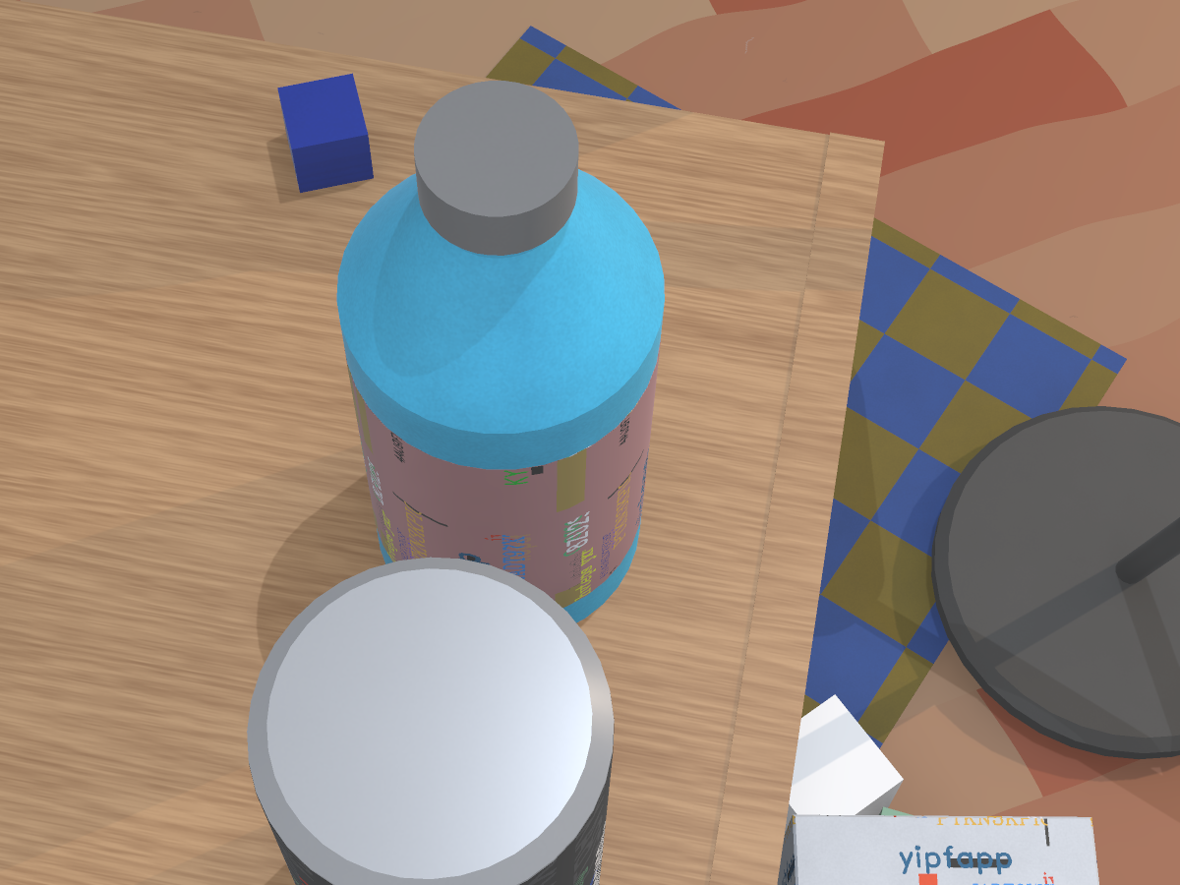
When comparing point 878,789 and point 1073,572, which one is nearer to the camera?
point 878,789

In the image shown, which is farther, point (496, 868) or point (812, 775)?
point (812, 775)

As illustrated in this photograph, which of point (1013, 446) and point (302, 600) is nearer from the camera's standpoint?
point (302, 600)

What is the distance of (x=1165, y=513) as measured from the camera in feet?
2.838

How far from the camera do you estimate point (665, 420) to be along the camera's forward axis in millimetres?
523

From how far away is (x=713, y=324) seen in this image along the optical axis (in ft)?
1.759

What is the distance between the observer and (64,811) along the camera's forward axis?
0.473m

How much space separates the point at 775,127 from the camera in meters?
0.565

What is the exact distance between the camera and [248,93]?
56.7cm

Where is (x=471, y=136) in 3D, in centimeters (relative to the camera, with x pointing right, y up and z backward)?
(-2.2, 5.6, -36.5)

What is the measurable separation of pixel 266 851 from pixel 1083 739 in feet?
1.478

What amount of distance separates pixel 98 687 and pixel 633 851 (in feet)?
0.445

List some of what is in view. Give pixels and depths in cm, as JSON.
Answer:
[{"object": "bottle", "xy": [504, 350], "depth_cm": 38.4}]

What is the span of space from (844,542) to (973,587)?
0.061 meters

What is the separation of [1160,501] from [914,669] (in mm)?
132

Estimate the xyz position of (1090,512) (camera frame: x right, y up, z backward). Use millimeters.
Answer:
(216, -30, -865)

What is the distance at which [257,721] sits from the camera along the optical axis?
359 mm

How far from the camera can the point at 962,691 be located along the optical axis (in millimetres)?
846
